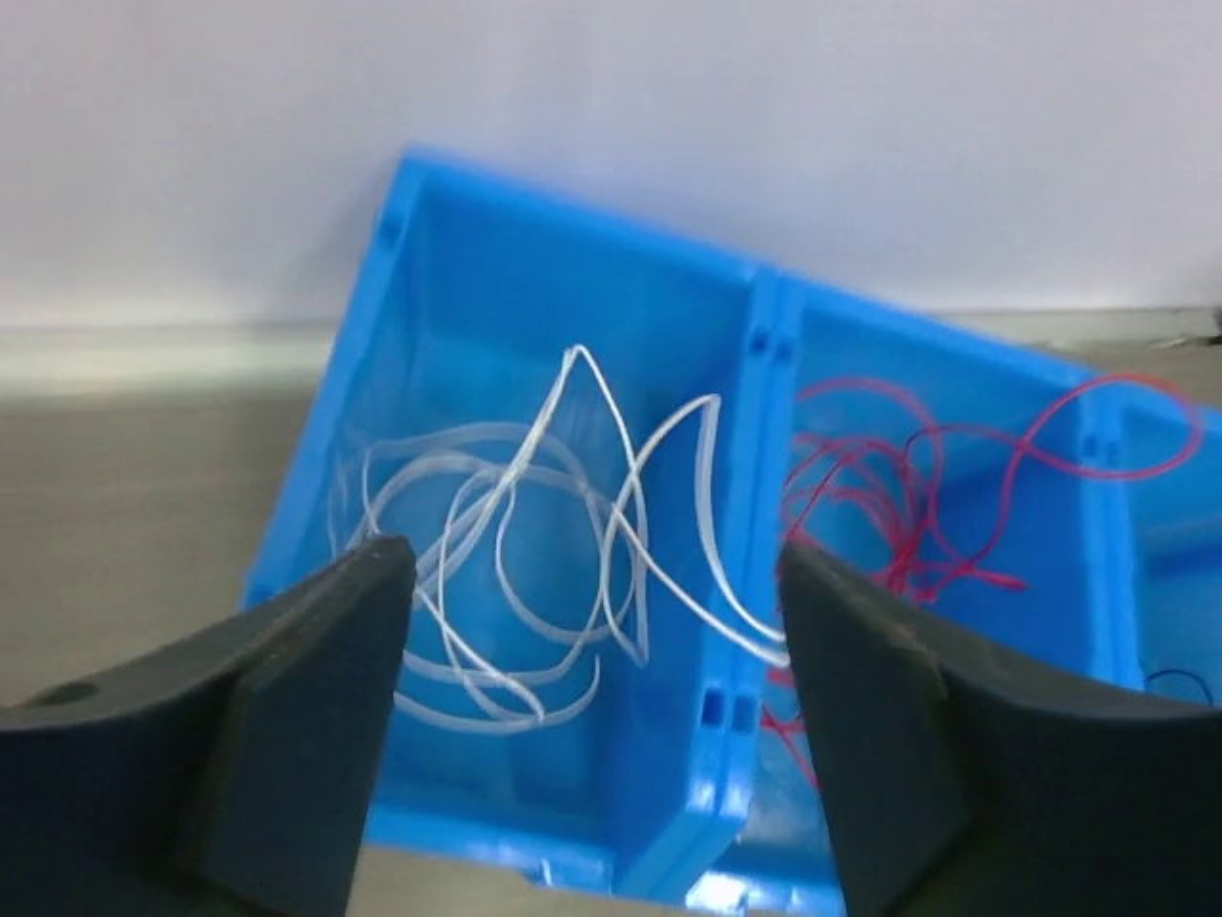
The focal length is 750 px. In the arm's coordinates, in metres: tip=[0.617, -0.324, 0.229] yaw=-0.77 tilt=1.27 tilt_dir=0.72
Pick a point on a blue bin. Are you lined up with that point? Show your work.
Blue bin: at (489, 276)
Spot straight below the gripper: (493, 666)
Gap right in the picture ≈ -0.017 m
Gap up in the picture ≈ 0.149 m
Picture right, in the arm's axes = (cos(yaw), sin(yaw)) = (cos(-0.77), sin(-0.77)) = (0.718, -0.696)
Picture up, in the arm's axes = (-sin(yaw), cos(yaw)) = (0.696, 0.718)
Move = gap right × picture right + gap up × picture up = -0.017 × (0.718, -0.696) + 0.149 × (0.696, 0.718) = (0.091, 0.119) m
Goal = tip + move = (0.617, -0.324) + (0.091, 0.119) = (0.708, -0.205) m
Distance to move = √(0.091² + 0.119²) = 0.150 m
Lined up (within 0.02 m)? 0.150 ≥ 0.02, so no
